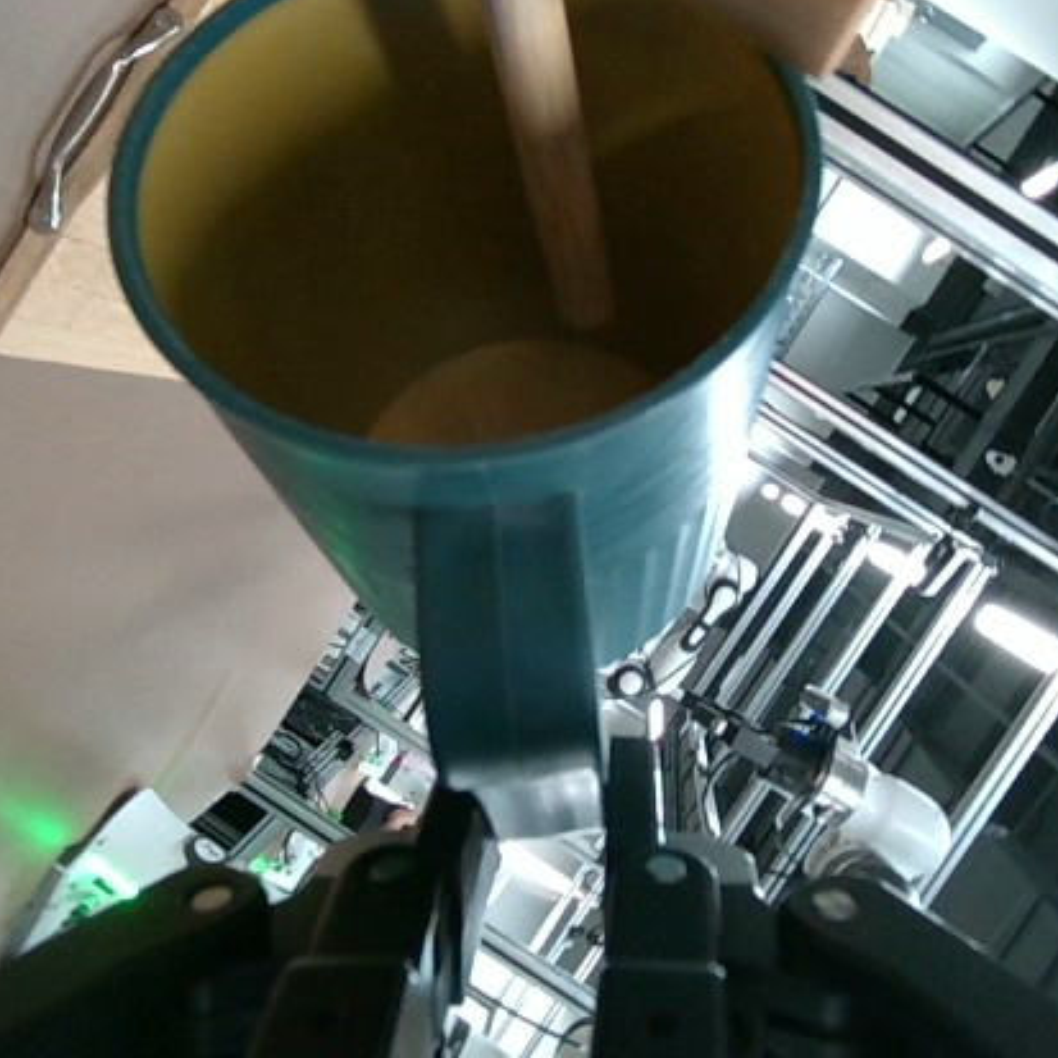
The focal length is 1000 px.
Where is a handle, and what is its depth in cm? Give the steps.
Location: (134, 52)
Edge pixels: (29, 221), (163, 6)
Size in the image = √((163 − 29)² + (221 − 6)²) = 253 px
Actual size ≈ 11.5 cm
Depth = focal length × actual size ÷ size in the image = 1000 × 11.5 ÷ 253 = 45.5 cm
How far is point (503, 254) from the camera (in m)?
0.166
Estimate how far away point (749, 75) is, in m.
0.118
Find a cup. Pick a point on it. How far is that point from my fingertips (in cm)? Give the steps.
Where the fingertips would meet: at (550, 829), depth ≈ 16.4 cm
Cup: at (516, 482), depth ≈ 9.4 cm
Ahead = object depth − fingertip depth = 9.4 − 16.4 = -7.0 cm
Right of the fingertips ≈ 0.1 cm
Down from the fingertips ≈ -6.0 cm
Distance = √(ahead² + right² + down²) = √((-7.0)² + 0.1² + (-6.0)²) = 9.2 cm
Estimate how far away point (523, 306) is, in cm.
17.5
